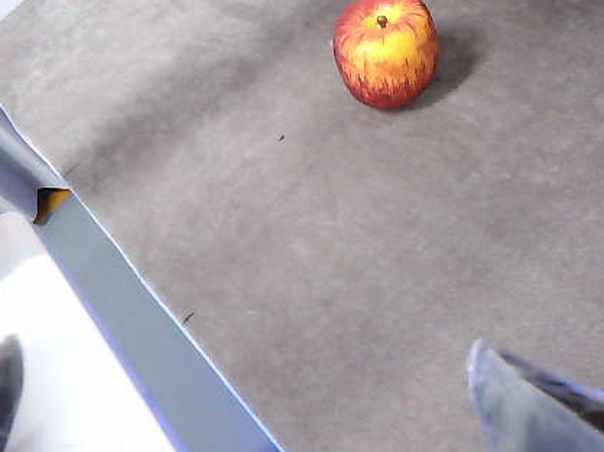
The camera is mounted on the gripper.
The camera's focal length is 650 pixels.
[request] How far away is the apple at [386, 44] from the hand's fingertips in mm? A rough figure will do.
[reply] 336 mm
